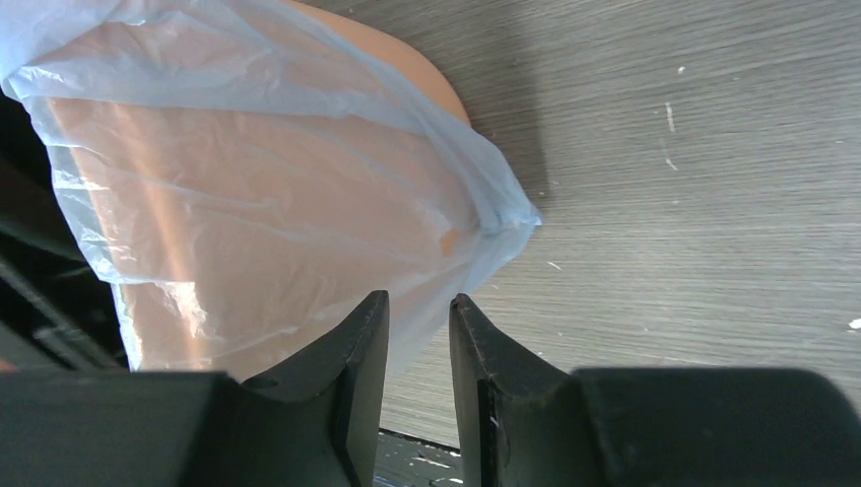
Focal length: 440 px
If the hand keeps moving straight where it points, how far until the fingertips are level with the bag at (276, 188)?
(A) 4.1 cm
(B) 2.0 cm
(B)
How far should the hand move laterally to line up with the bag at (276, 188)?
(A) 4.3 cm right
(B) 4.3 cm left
(B)
